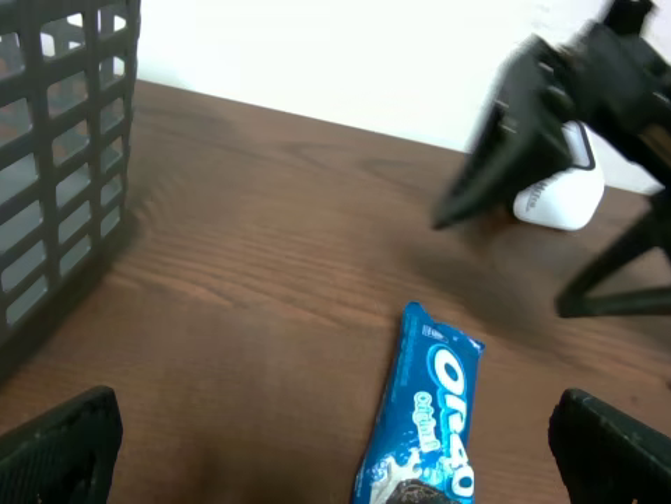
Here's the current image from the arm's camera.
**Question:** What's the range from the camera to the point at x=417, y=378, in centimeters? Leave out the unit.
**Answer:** 25.4

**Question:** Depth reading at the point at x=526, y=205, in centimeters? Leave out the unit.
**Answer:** 47.2

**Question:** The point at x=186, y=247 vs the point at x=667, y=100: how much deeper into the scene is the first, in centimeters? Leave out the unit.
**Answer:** 19.2

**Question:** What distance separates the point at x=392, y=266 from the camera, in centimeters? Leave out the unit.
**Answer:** 37.9

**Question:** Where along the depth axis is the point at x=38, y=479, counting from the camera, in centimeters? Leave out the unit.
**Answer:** 7.3

